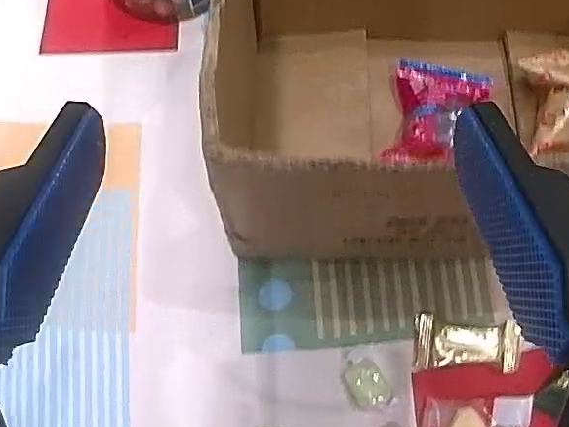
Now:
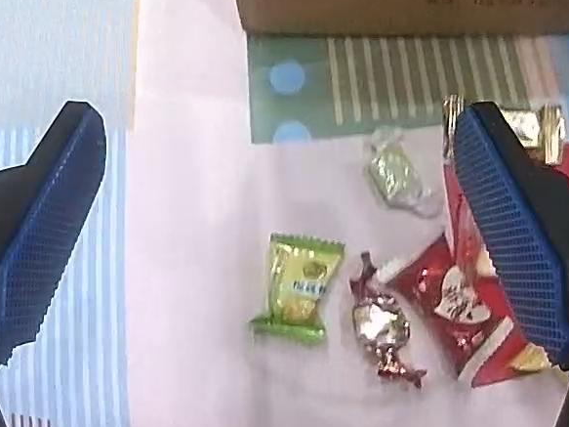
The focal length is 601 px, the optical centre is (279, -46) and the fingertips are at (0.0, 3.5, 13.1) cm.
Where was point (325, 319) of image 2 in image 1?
out of view
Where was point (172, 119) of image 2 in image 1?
[169, 325]
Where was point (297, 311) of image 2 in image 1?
out of view
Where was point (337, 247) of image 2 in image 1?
out of view
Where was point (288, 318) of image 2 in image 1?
out of view
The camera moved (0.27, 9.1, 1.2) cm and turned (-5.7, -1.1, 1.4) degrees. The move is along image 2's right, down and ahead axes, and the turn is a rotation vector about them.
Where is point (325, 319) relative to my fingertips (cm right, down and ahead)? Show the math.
In image 1: out of view, so can't triangulate
Depth ≈ 21.8 cm
Right of the camera ≈ 2.0 cm
Down from the camera ≈ 15.3 cm
Offset = (right, down, depth) - fingertips = (2.0, 15.3, 21.8) - (0.0, 3.5, 13.1) = (2.0, 11.8, 8.7) cm
Between the fingers? no
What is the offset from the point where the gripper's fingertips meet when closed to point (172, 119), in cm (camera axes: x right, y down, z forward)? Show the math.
In image 1: (169, 325)
Lens distortion: too large to triangulate
Depth ≈ 27.4 cm
Right of the camera ≈ -5.1 cm
Down from the camera ≈ 7.8 cm
Offset = (right, down, depth) - fingertips = (-5.1, 7.8, 27.4) - (0.0, 3.5, 13.1) = (-5.1, 4.3, 14.3) cm
Between the fingers? no
